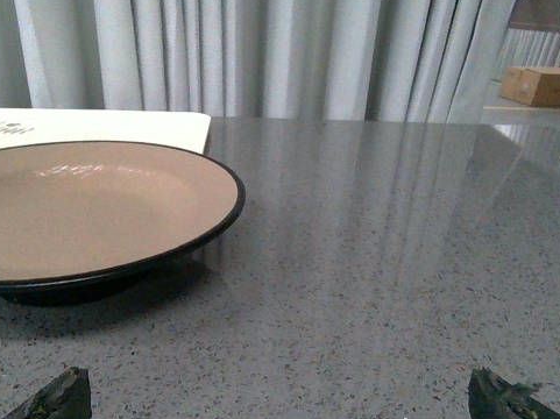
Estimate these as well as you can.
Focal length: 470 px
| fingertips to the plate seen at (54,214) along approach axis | 21.4 centimeters |
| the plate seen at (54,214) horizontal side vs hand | Left |
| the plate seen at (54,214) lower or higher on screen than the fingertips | Higher |
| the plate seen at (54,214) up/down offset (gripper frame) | 4.9 centimeters down |
